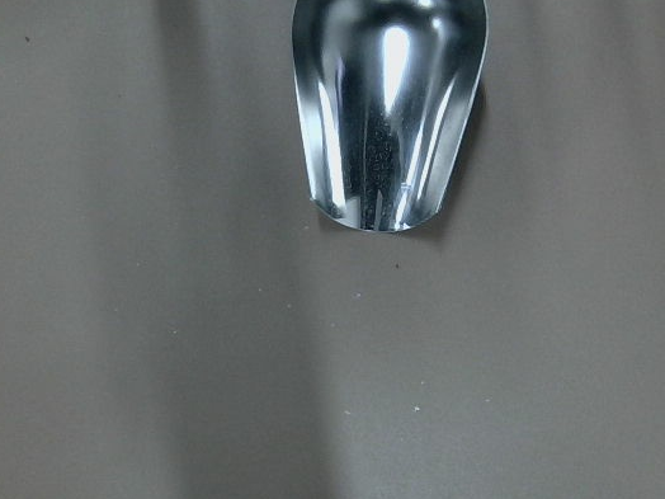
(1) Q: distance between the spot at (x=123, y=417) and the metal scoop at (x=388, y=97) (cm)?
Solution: about 23.2 centimeters
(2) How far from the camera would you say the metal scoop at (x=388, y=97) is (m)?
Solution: about 0.295 meters
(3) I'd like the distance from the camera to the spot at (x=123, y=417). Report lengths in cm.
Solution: about 34.0 centimeters
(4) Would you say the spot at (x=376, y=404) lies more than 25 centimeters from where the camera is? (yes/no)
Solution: yes
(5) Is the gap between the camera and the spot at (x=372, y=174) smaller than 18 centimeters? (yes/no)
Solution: no
